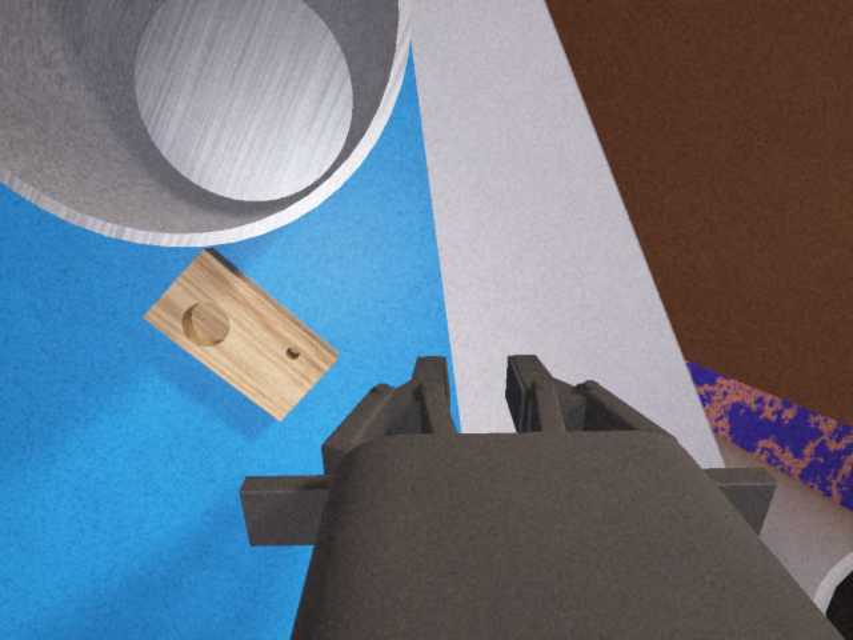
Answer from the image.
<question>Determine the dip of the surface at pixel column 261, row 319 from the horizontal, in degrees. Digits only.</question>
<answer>0</answer>
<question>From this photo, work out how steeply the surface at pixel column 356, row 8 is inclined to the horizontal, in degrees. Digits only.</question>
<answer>81</answer>
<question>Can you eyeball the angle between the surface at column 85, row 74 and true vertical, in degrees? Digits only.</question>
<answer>9</answer>
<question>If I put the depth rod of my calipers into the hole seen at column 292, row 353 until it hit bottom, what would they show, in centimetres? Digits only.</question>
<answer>1.3</answer>
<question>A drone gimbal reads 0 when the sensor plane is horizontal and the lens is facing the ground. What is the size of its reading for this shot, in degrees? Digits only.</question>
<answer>13</answer>
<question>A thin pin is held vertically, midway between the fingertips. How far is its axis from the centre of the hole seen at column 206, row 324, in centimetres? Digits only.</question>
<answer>11.5</answer>
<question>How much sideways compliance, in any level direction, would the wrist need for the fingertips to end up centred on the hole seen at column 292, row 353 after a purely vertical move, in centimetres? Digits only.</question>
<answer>7.6</answer>
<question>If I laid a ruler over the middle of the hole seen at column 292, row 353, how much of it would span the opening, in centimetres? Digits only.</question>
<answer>0.6</answer>
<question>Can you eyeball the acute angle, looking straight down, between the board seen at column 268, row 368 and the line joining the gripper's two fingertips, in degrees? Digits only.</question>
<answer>44</answer>
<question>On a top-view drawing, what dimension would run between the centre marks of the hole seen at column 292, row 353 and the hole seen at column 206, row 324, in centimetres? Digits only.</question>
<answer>4.2</answer>
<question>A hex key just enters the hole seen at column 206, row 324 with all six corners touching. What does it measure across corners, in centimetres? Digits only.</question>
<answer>2.1</answer>
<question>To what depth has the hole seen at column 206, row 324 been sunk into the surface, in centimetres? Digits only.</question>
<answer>1.2</answer>
